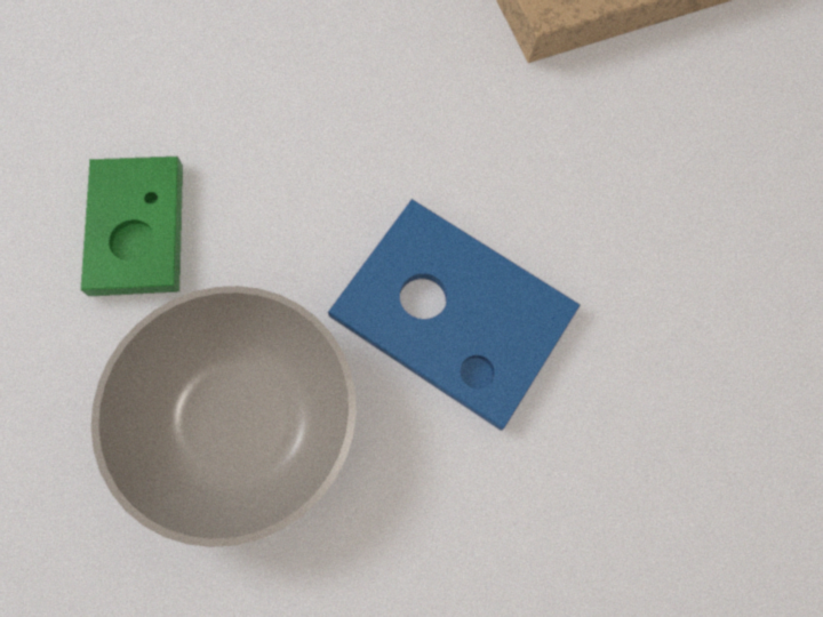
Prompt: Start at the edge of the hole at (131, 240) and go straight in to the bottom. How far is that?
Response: 0.5 cm.

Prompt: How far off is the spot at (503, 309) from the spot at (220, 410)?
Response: 13.4 cm.

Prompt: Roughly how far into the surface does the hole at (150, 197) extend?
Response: 0.8 cm.

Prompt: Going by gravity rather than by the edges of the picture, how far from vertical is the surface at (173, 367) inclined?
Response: 47°.

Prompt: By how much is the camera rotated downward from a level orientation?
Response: 73°.

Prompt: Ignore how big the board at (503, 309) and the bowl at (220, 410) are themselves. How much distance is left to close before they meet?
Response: 1.8 cm.

